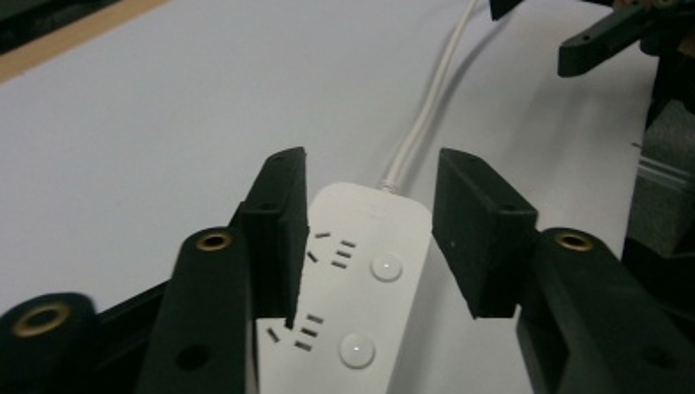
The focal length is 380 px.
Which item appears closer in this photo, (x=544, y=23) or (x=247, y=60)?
(x=247, y=60)

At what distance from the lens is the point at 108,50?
0.389 m

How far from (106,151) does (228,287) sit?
287 millimetres

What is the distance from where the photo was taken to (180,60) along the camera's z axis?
14.62 inches

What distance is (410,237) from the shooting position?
199mm

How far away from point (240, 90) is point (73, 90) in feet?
0.510

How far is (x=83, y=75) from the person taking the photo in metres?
0.360

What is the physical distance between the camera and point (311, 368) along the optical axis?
0.526 ft

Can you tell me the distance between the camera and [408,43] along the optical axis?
1.251ft

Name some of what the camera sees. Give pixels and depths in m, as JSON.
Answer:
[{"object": "power strip", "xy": [360, 295], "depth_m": 0.180}]

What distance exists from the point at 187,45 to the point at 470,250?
0.395 m

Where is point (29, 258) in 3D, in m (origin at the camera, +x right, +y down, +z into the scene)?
(-0.196, 0.038, 0.233)

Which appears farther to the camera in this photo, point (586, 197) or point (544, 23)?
point (544, 23)

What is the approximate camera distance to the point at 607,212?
243mm

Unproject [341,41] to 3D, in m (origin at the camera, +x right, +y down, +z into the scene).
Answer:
(-0.006, -0.157, 0.387)

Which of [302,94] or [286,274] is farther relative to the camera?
[302,94]

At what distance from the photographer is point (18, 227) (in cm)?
24.9

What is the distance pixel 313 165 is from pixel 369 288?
121 mm
